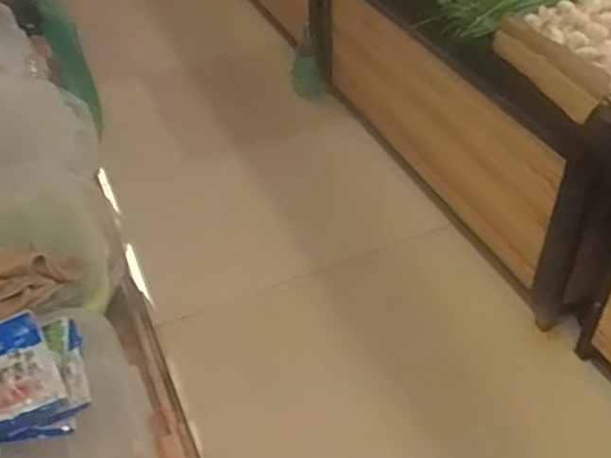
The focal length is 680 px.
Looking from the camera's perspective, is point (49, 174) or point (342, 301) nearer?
point (49, 174)

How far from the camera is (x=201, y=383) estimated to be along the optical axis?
276.4 centimetres

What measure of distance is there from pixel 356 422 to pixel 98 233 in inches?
74.87

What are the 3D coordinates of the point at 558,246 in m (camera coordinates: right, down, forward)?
(0.716, 0.050, 1.931)

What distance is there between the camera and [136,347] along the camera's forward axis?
1345 millimetres

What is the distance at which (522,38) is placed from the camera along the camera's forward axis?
1657 mm

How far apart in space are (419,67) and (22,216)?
1.603 meters

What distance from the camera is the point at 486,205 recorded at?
2.282 m

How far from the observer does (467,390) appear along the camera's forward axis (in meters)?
2.378

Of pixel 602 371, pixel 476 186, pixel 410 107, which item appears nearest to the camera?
pixel 602 371

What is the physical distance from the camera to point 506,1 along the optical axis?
1852 mm

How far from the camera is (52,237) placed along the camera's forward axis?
1.174 metres

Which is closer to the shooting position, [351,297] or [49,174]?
[49,174]

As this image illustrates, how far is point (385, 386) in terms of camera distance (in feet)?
9.003

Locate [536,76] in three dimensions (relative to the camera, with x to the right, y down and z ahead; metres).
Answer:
(0.566, -0.374, 1.668)

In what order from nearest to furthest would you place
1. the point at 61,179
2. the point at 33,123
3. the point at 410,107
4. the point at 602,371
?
the point at 61,179
the point at 33,123
the point at 602,371
the point at 410,107

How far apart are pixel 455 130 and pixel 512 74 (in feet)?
1.933

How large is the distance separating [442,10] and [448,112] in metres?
0.551

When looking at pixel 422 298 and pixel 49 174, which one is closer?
pixel 49 174

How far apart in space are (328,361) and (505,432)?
0.827 meters

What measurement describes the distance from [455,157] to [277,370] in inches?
47.33

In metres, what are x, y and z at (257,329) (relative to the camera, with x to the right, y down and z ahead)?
(-0.200, 0.421, 2.835)

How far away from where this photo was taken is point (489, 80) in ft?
6.113
